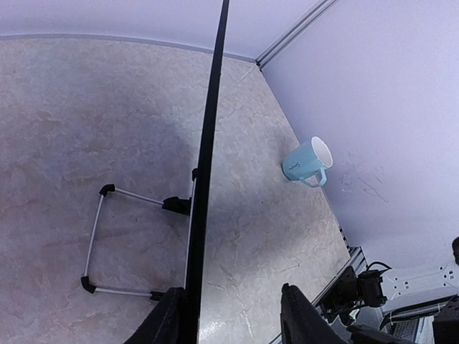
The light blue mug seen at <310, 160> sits 56.4 centimeters from the camera.
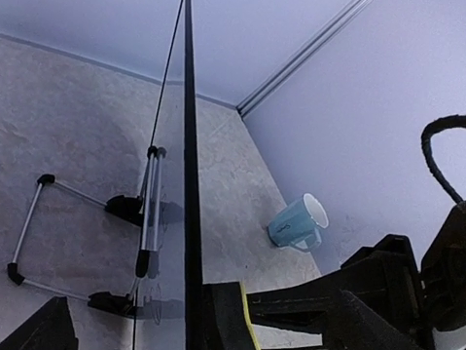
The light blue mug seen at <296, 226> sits 65.8 centimeters from the camera.
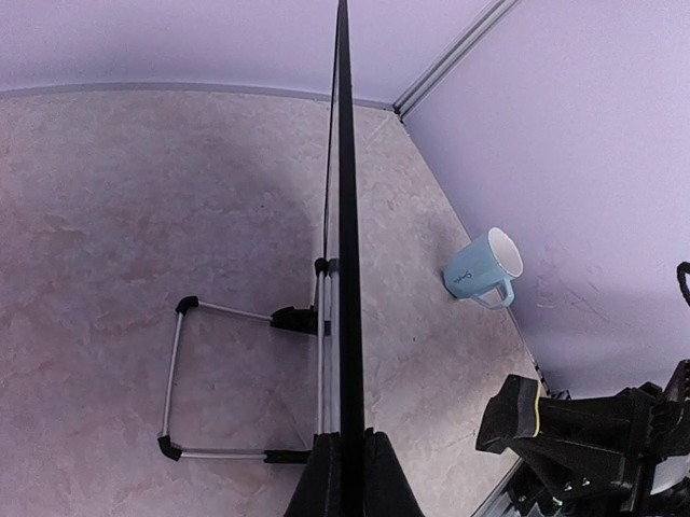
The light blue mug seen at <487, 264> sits 52.1 centimeters from the camera.
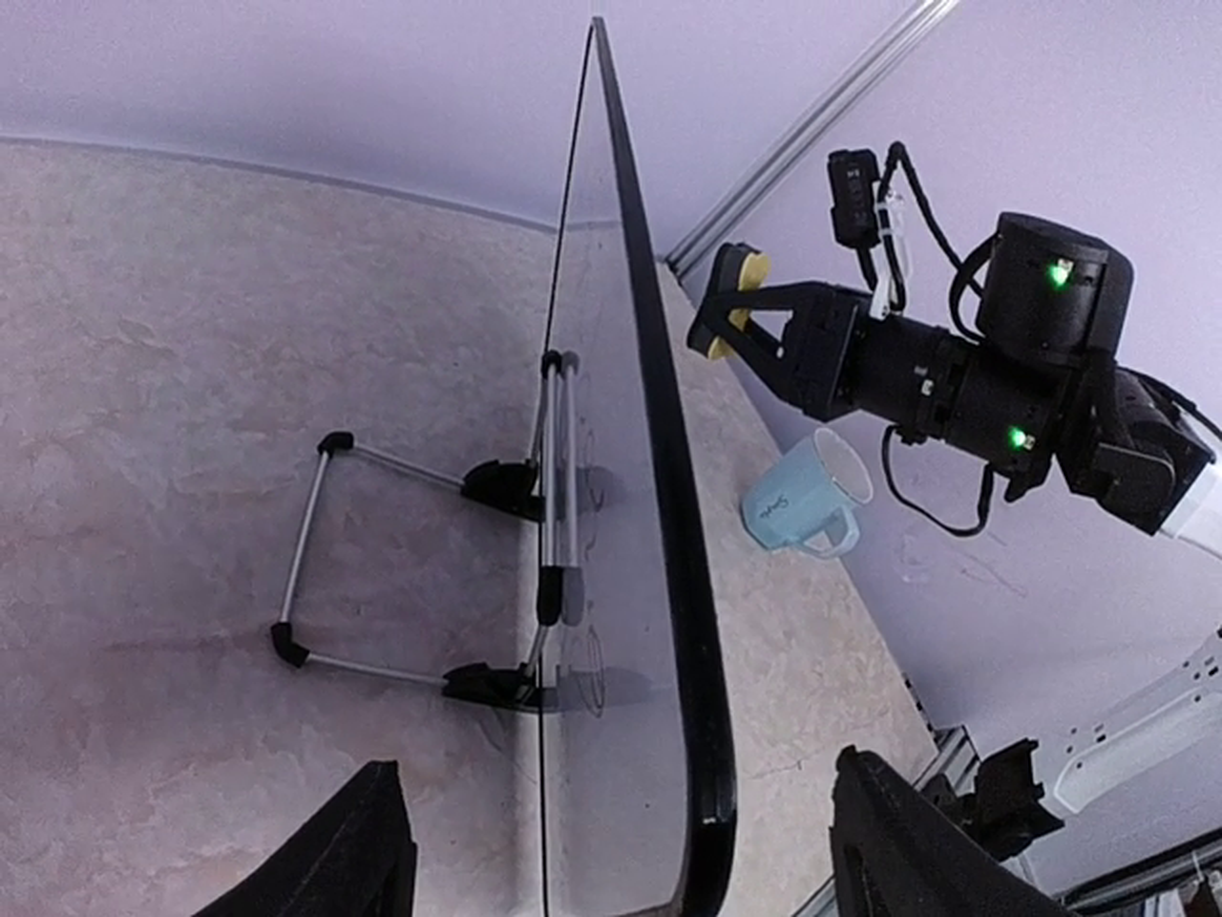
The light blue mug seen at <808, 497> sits 58.8 centimeters from the camera.
